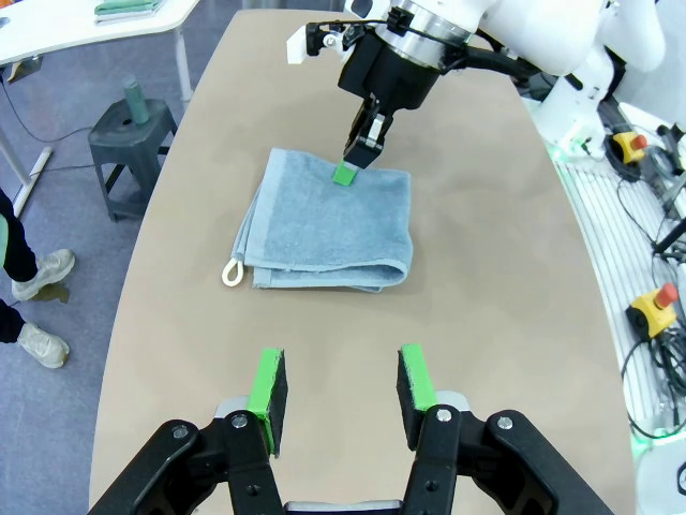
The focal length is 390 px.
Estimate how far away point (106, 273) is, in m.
1.328
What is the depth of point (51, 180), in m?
1.525
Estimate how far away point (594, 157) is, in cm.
78.3
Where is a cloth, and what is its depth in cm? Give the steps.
Pixel: (313, 231)
Edge pixels: (248, 213), (410, 244)
Apparent span = sqrt((410 - 248)^2 + (244 - 213)^2) = 165 px
Real span: about 19.1 cm
Distance = focal length * real span / apparent span = 390 * 19.1 / 165 = 45.1 cm
